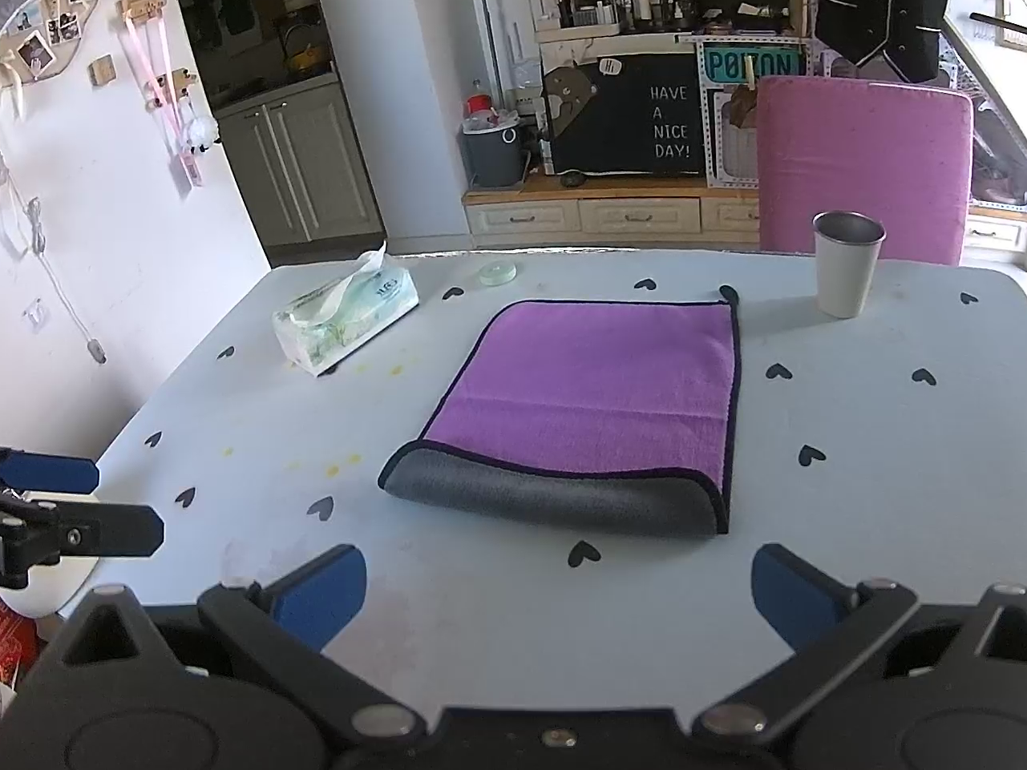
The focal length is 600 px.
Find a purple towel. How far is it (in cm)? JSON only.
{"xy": [592, 393], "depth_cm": 58.8}
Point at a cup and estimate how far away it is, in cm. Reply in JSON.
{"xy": [847, 241], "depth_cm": 60.7}
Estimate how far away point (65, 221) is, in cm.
83.9
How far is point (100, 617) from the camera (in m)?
0.07
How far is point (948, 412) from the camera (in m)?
0.49
